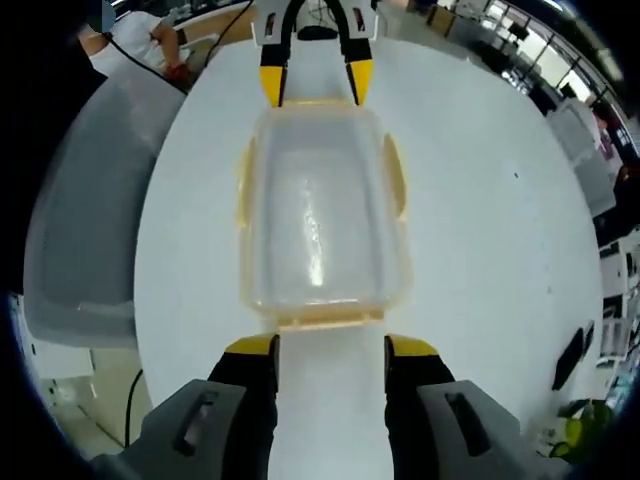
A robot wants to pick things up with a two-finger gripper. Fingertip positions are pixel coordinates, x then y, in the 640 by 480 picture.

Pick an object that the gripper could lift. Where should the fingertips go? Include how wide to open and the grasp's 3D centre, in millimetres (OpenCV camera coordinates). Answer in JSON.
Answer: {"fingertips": [[331, 285], [332, 349]], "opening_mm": 58, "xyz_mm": [3, 65, 178]}

